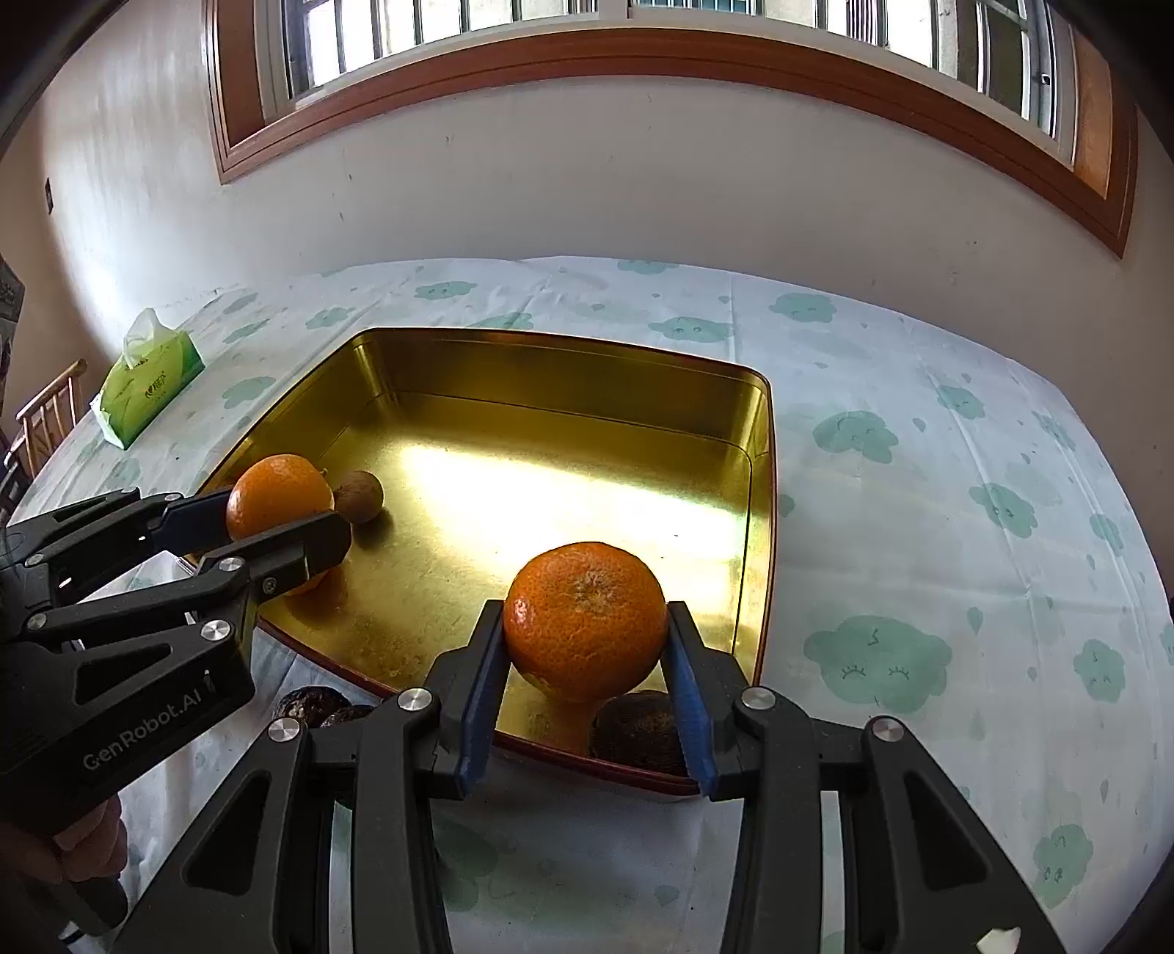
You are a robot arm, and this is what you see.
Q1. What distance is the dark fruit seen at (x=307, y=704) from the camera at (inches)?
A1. about 4.8 inches

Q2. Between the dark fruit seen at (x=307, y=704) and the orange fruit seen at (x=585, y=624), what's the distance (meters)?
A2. about 0.107 meters

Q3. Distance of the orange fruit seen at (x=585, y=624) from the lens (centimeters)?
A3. about 9.7 centimeters

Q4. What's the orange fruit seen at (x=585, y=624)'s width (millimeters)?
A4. about 39 millimeters

